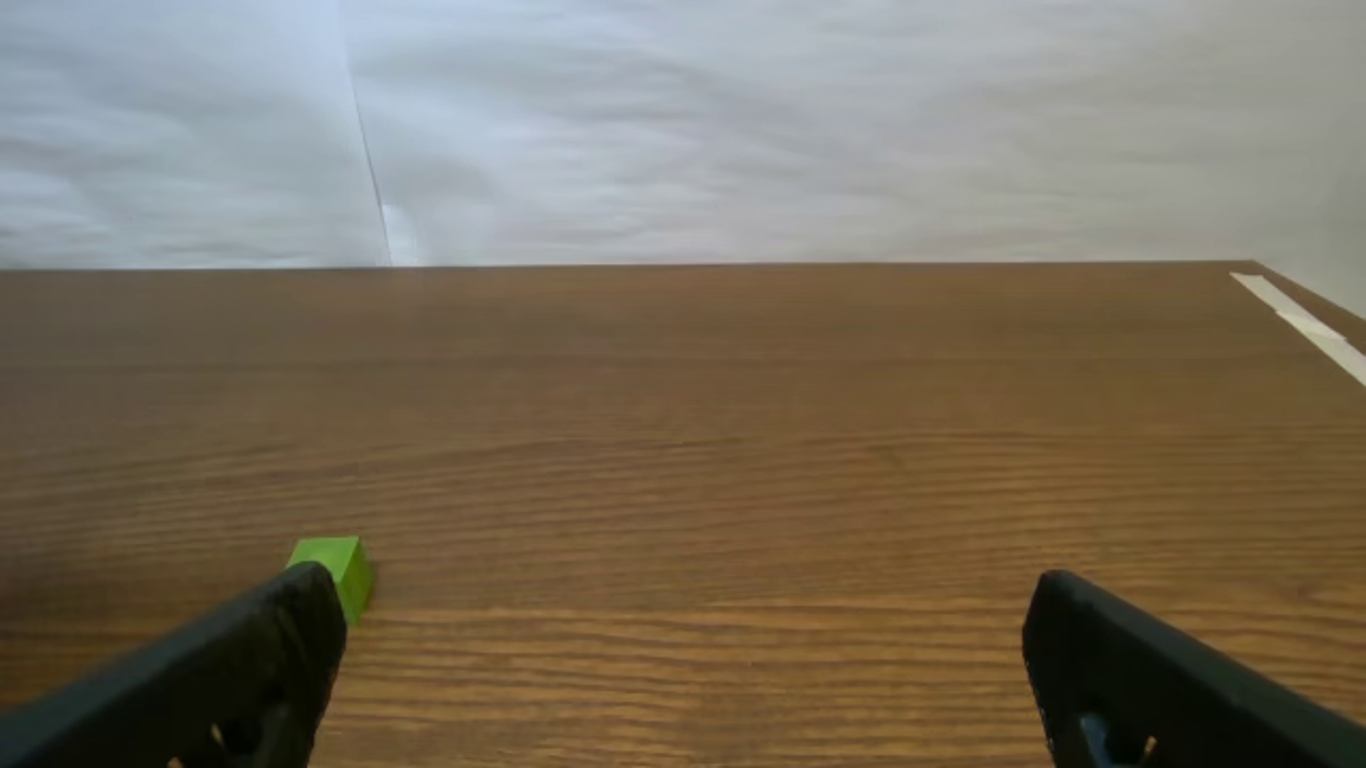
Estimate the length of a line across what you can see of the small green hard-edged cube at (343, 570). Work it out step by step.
Real span: about 3.6 cm
Edges: (311, 538), (368, 595)
Apparent span = sqrt((368 - 311)^2 + (595 - 538)^2) = 81 px
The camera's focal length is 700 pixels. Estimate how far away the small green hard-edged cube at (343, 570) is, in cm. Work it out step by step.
Distance = focal length * real span / apparent span = 700 * 3.6 / 81 = 31.1 cm
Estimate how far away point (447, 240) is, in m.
0.613
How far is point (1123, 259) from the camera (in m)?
0.643
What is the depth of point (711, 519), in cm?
35.8
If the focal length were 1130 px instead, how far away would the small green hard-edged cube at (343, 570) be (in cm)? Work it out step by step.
Distance = focal length * real span / apparent span = 1130 * 3.6 / 81 = 50.2 cm
